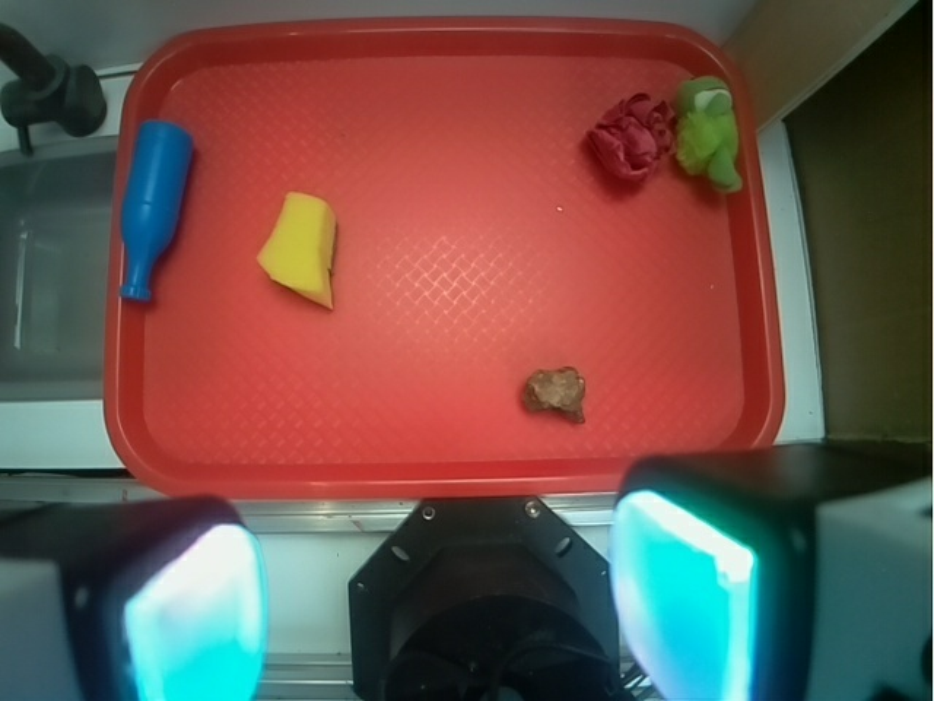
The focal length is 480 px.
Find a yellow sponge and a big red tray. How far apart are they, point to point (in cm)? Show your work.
Yellow sponge: at (299, 249), depth ≈ 26.8 cm
Big red tray: at (440, 446), depth ≈ 28.8 cm
Gap across the image ≈ 13.8 cm
Depth gap = 28.8 - 26.8 = 2.0 cm
Straight-line distance = √(gap across the image² + depth gap²) = √(13.8² + 2.0²) = 13.9 cm
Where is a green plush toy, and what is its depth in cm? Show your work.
Pixel: (708, 132)
Opposite edges: (703, 77), (710, 181)
Size in pixels = √((710 - 703)² + (181 - 77)²) = 104 px
Real size ≈ 6.4 cm
Depth = focal length · real size / size in pixels = 480 · 6.4 / 104 = 29.5 cm
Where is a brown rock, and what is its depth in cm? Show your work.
Pixel: (555, 392)
Opposite edges: (523, 395), (584, 395)
Size in pixels = 584 - 523 = 61 px
Real size ≈ 3.5 cm
Depth = focal length · real size / size in pixels = 480 · 3.5 / 61 = 27.5 cm
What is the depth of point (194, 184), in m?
0.298
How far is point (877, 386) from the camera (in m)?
0.261
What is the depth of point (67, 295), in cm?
29.1
